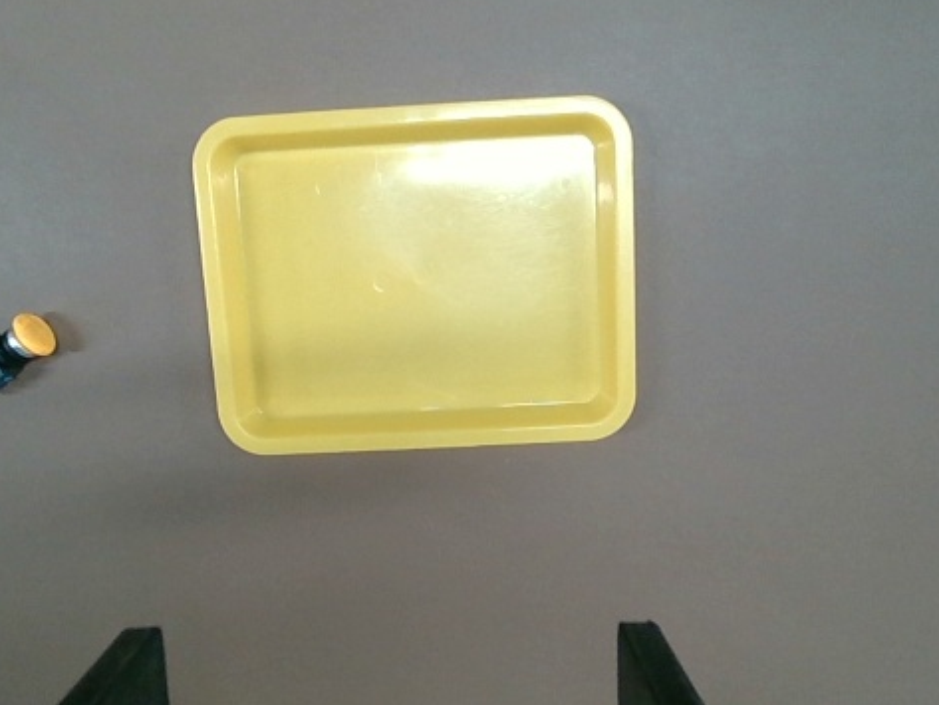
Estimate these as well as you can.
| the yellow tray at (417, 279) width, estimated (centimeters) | 33.3 |
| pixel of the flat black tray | no flat black tray visible |
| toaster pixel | not found |
